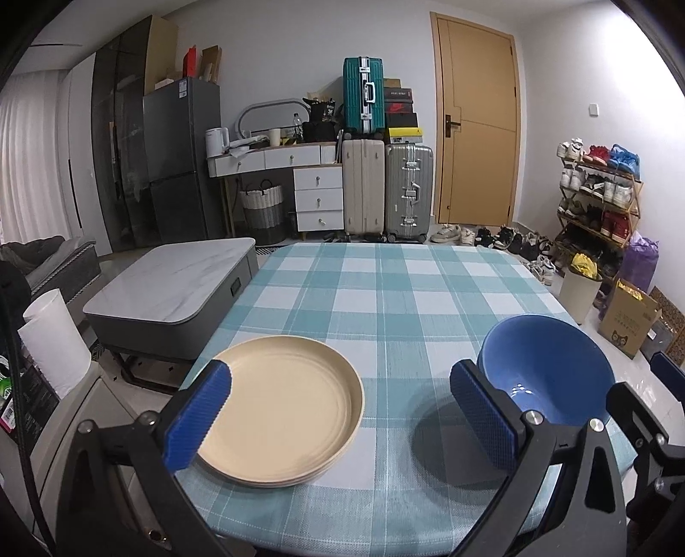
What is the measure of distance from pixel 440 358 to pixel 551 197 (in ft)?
7.735

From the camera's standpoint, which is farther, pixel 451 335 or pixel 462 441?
pixel 451 335

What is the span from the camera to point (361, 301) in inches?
18.65

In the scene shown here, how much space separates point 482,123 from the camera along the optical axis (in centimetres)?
184.4

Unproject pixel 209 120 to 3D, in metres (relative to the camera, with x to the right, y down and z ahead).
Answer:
(-1.072, -1.347, 1.652)

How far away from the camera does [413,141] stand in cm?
167.5

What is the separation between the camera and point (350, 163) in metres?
1.663

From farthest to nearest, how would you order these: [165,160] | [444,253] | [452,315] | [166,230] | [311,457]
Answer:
[166,230] > [165,160] > [444,253] > [452,315] > [311,457]

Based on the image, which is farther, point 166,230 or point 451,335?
point 166,230

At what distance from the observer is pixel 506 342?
0.248m

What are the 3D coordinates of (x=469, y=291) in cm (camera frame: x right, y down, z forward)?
(26.6, 1.6, 49.0)

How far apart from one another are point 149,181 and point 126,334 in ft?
5.615

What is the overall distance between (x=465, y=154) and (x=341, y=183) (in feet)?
4.201

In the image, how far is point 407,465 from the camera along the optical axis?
211 millimetres

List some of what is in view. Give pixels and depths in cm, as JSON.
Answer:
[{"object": "teal-and-white checked tablecloth", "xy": [384, 300], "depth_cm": 47.2}]

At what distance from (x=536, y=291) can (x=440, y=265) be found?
24.9 centimetres

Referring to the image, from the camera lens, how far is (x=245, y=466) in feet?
0.658

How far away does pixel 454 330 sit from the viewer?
1.280ft
